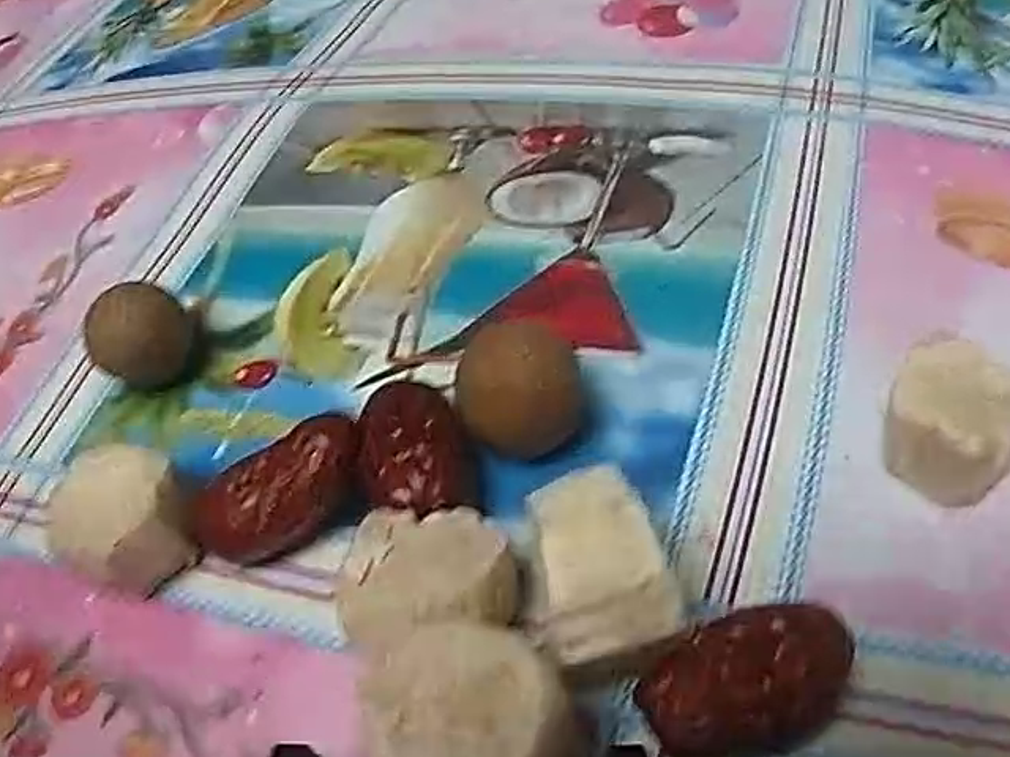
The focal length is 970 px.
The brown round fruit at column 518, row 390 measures 0.020 m across.
